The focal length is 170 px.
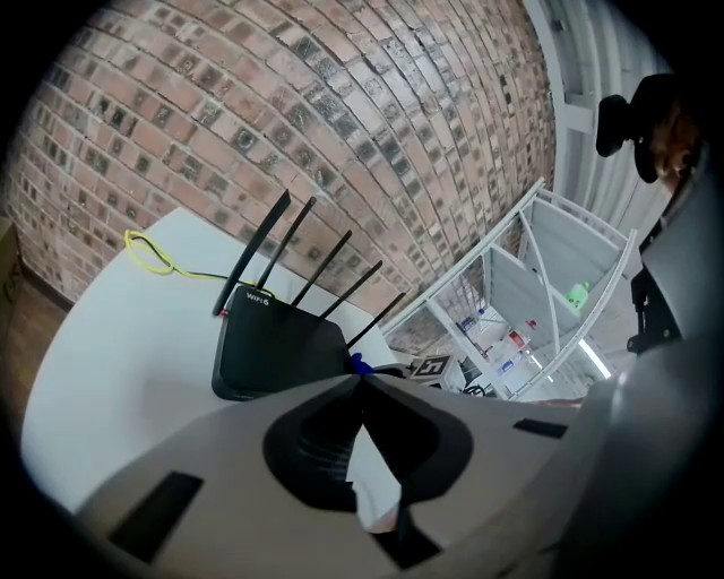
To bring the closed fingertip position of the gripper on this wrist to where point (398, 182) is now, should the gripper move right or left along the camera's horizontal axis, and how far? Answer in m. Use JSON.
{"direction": "right", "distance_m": 0.108}

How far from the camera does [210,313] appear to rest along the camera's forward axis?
218 millimetres

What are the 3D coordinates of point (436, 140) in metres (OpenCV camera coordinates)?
(0.235, -0.451, 0.408)

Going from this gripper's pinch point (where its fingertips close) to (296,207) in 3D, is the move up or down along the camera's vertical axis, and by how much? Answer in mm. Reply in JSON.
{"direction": "up", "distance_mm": 261}

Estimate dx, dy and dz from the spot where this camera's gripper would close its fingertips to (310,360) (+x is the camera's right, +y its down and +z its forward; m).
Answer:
(-0.092, 0.073, 0.156)

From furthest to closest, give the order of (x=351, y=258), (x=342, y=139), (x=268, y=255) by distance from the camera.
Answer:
(x=351, y=258) → (x=268, y=255) → (x=342, y=139)

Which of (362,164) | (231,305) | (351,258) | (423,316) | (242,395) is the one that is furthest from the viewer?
(423,316)

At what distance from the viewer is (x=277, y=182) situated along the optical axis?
14.00 inches

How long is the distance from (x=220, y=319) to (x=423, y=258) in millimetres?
726

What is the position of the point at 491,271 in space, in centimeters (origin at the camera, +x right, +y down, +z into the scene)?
(85.8, -8.8, 95.3)

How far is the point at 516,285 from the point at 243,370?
3.886ft

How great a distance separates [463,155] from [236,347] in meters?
0.805

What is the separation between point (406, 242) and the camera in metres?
0.627

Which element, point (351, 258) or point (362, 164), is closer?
point (362, 164)

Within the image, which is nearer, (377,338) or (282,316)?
(282,316)

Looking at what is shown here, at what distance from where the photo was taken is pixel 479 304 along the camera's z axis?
1.412m

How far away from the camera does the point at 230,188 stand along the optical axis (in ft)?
1.036

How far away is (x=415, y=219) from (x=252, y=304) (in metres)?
0.566

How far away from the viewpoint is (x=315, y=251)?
1.691ft

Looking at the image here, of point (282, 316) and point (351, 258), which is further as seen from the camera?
point (351, 258)

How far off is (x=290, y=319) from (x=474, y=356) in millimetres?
718

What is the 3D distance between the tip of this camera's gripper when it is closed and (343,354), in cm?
25.8

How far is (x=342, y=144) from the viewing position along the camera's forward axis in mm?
350

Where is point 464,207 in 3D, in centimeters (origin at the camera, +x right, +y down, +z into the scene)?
(43.9, -33.1, 61.8)

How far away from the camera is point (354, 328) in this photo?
59.3cm

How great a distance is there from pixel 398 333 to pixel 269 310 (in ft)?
3.133

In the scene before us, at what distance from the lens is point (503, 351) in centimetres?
68.7
